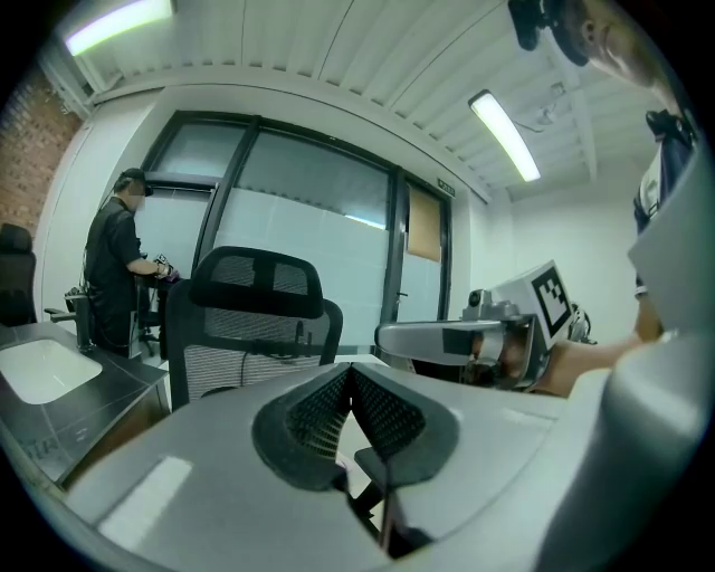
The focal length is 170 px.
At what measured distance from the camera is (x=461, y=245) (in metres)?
1.869

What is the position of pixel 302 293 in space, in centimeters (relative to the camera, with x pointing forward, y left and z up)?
(46.7, 14.4, -2.8)

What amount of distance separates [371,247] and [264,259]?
4.236 ft

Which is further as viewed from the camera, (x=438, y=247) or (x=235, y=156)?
(x=438, y=247)

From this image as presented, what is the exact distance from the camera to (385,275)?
5.478ft

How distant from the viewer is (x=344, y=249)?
1.507m

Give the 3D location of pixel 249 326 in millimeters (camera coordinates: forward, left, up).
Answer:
(407, 278, -117)

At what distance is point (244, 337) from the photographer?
396 mm

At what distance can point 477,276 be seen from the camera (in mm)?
1788

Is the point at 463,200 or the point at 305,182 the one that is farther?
the point at 463,200

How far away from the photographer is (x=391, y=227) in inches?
66.99

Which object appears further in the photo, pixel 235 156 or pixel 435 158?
pixel 435 158

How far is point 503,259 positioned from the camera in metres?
1.799

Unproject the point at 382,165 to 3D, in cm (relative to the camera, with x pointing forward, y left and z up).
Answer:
(168.4, -34.3, 135.1)

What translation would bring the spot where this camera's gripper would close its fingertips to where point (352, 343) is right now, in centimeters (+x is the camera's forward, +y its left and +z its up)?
(143.1, 1.0, -51.6)

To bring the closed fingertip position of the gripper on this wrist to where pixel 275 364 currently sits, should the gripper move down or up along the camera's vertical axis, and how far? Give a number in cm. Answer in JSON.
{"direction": "down", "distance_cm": 17.7}

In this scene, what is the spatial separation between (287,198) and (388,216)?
1035 mm

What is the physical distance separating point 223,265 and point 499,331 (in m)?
0.528

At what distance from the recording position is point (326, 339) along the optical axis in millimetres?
509

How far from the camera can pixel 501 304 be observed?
0.394ft

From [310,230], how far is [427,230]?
54.28 inches

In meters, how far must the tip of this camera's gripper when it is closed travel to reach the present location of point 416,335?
0.045

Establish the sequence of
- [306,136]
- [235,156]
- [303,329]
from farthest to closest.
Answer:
1. [306,136]
2. [235,156]
3. [303,329]

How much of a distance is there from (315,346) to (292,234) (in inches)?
43.51

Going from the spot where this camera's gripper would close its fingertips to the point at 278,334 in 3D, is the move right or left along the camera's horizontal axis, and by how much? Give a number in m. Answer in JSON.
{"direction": "left", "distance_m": 0.217}

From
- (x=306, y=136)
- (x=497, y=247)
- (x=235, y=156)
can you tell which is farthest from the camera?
(x=497, y=247)

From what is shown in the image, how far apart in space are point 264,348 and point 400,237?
163.3cm
